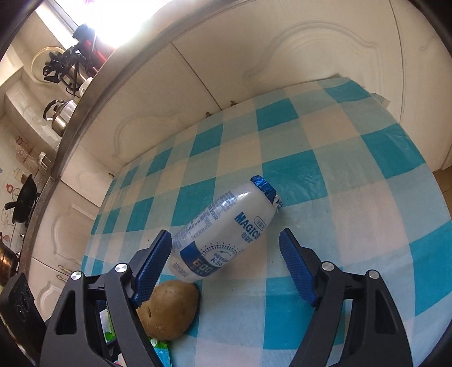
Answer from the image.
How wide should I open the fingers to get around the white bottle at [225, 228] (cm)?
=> 3.9cm.
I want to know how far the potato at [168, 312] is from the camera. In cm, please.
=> 10.6cm.
